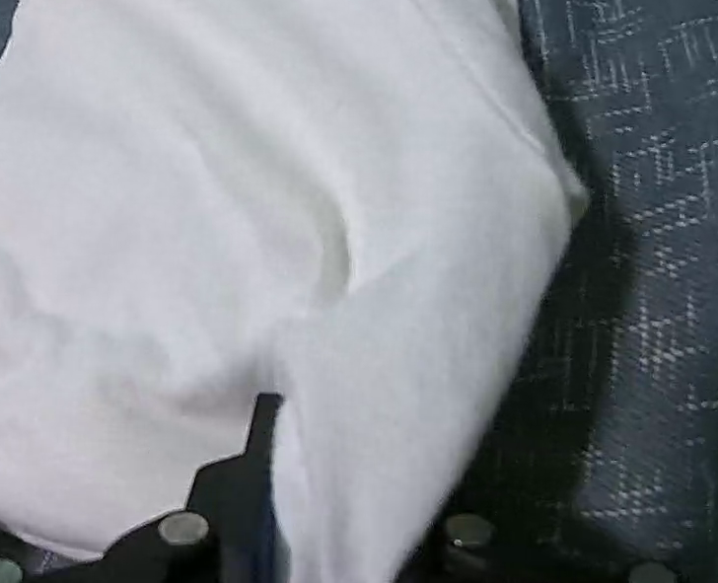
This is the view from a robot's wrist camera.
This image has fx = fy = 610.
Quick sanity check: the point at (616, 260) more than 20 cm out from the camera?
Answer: No.
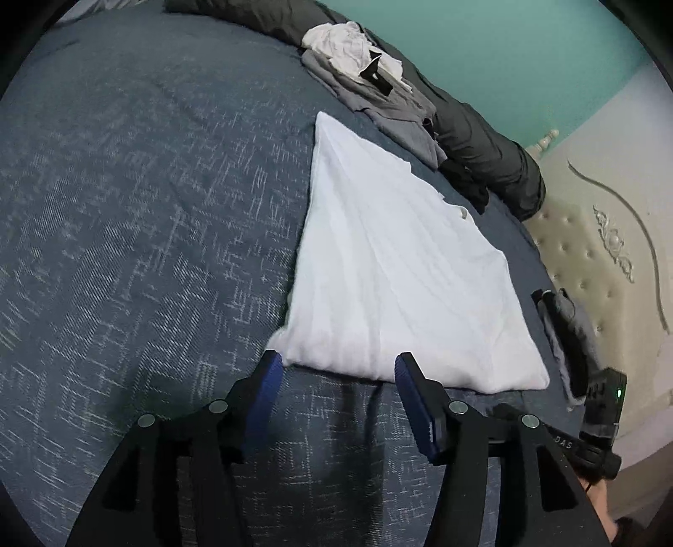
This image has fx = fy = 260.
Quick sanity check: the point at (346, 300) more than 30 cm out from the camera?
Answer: No.
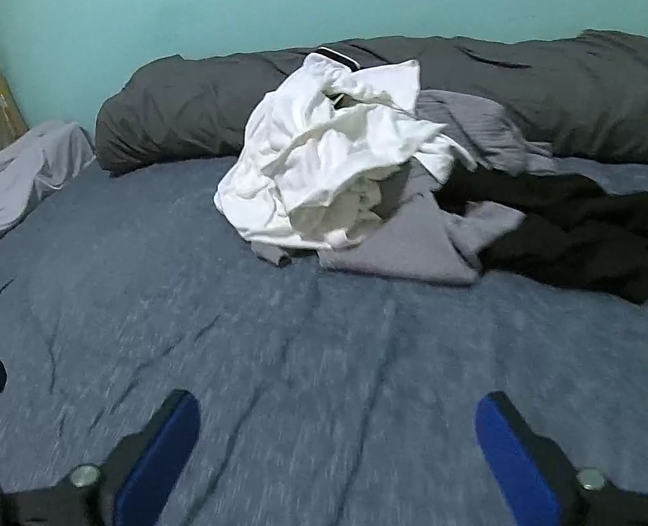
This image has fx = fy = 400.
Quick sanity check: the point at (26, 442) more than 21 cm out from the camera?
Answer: Yes.
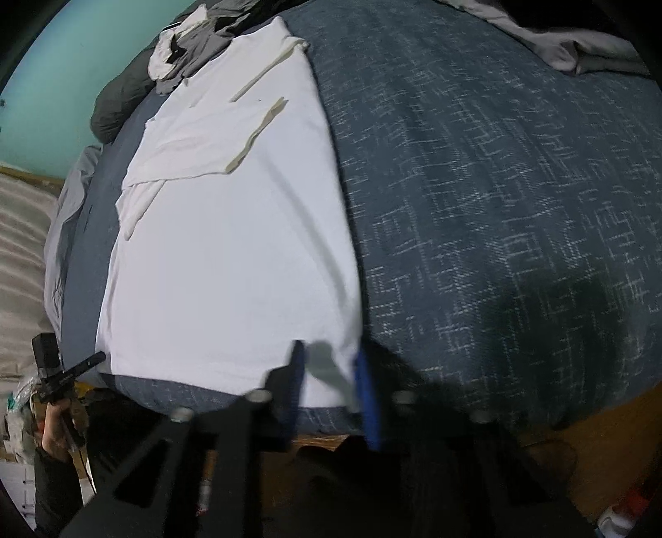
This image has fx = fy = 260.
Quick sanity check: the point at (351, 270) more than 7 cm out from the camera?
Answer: Yes.
